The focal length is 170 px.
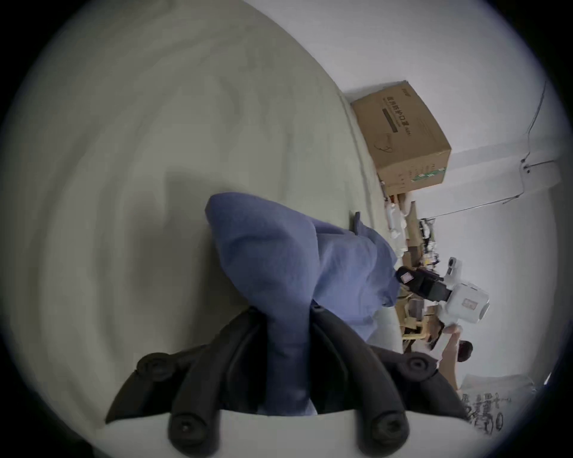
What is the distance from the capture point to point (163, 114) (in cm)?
8.0

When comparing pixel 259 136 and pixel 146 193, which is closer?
pixel 146 193

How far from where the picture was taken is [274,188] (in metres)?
0.16

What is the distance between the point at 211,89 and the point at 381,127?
3.556 feet

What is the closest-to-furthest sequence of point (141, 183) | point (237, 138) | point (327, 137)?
point (141, 183) < point (237, 138) < point (327, 137)

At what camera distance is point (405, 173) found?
853 mm

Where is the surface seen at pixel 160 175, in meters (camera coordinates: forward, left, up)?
(0.080, 0.076, 0.033)

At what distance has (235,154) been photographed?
12.7 cm

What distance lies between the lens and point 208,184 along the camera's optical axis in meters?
0.11

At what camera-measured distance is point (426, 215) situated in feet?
7.19

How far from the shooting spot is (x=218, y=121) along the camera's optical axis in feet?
0.38

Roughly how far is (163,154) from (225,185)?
50 mm

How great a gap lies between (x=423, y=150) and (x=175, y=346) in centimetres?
111.1

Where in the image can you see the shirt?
(279, 247)

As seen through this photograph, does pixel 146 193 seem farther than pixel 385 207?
No

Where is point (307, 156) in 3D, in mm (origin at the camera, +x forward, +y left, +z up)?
(219, -28, 101)

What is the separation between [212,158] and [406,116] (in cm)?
116.5

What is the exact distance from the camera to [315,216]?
0.670 feet
